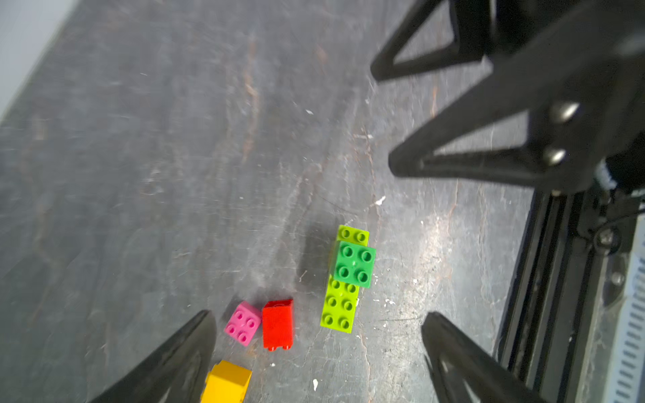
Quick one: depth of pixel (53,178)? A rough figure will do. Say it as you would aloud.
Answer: Twelve inches.
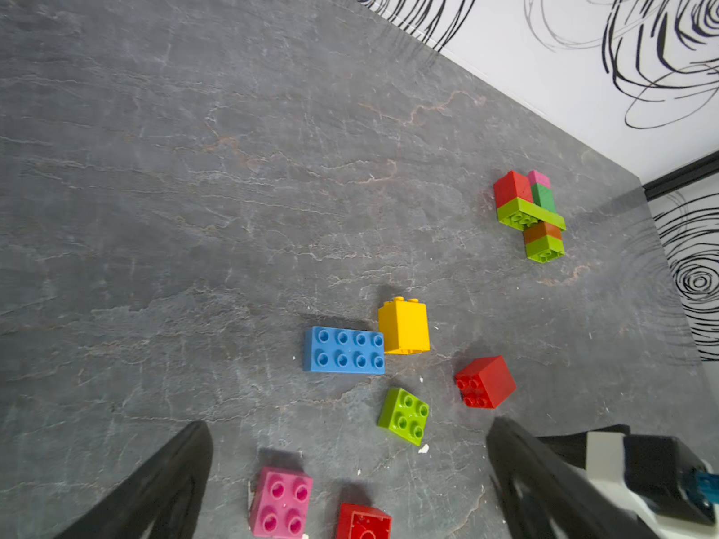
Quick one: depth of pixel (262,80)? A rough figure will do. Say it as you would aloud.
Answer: Twelve inches.
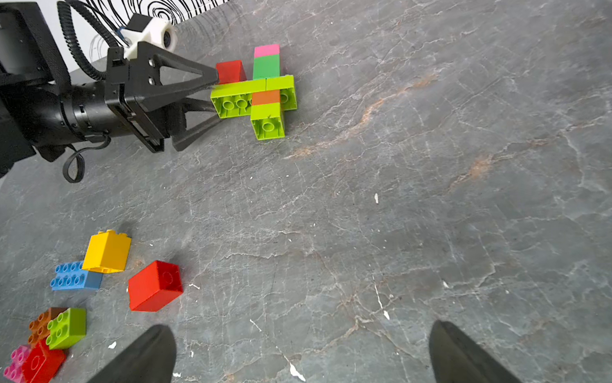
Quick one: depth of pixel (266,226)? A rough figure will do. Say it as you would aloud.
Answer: Eleven inches.
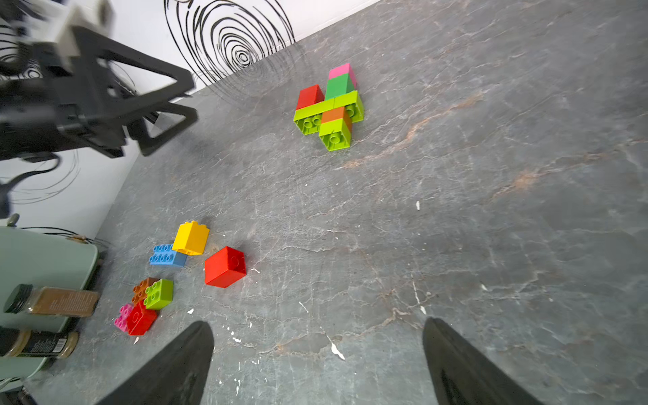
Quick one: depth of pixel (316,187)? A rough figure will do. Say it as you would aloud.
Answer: Twelve inches.
